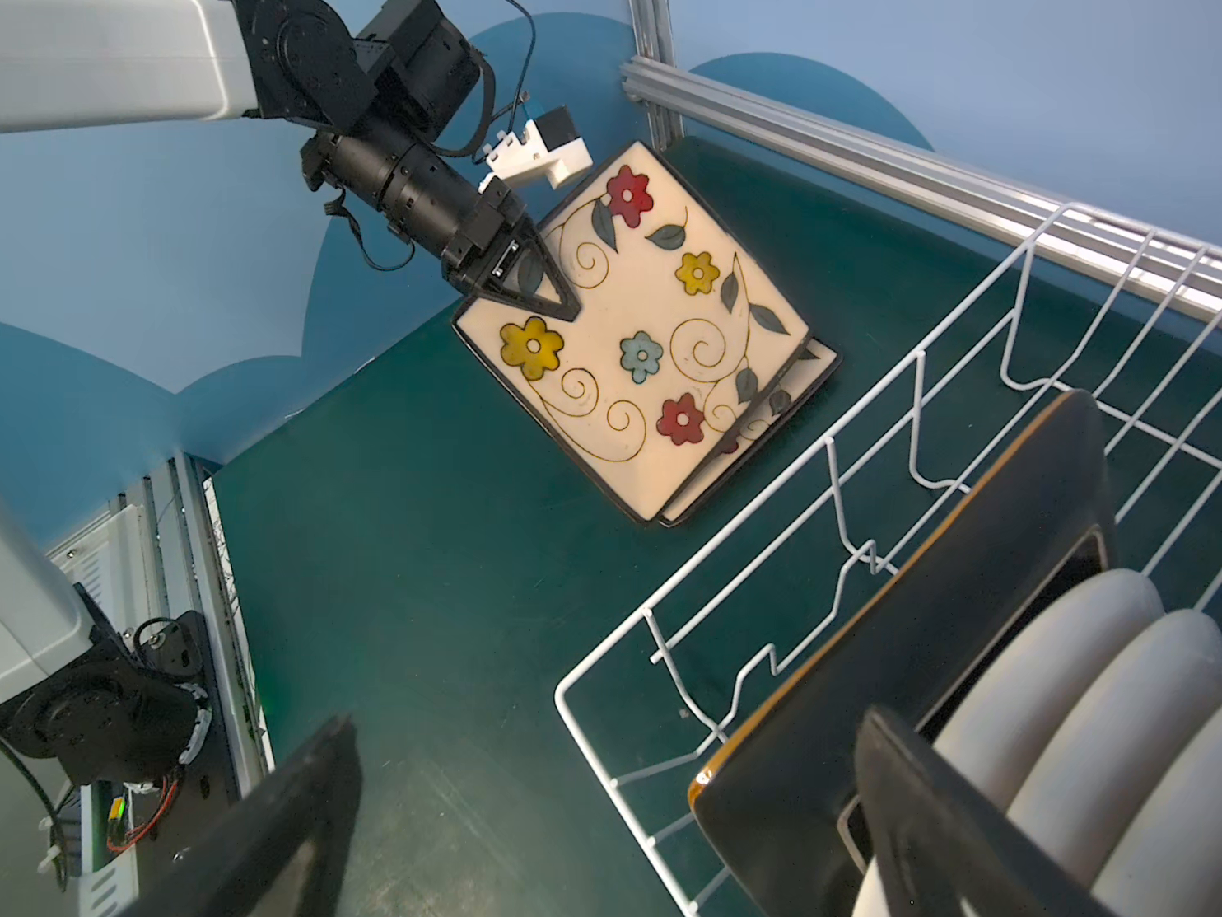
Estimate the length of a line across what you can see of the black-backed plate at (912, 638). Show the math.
True size ≈ 20.0 cm
Edge pixels: (748, 894), (1088, 399)
Size in the image = √((1088 - 748)² + (894 - 399)²) = 601 px
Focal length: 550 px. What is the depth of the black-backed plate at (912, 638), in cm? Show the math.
Depth = focal length × true size / size in the image = 550 × 20.0 / 601 = 18.3 cm
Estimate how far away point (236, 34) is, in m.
0.28
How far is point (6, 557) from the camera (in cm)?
29.0
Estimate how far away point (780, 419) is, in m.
0.45
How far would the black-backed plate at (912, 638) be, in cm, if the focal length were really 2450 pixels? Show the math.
Depth = focal length × true size / size in the image = 2450 × 20.0 / 601 = 81.5 cm
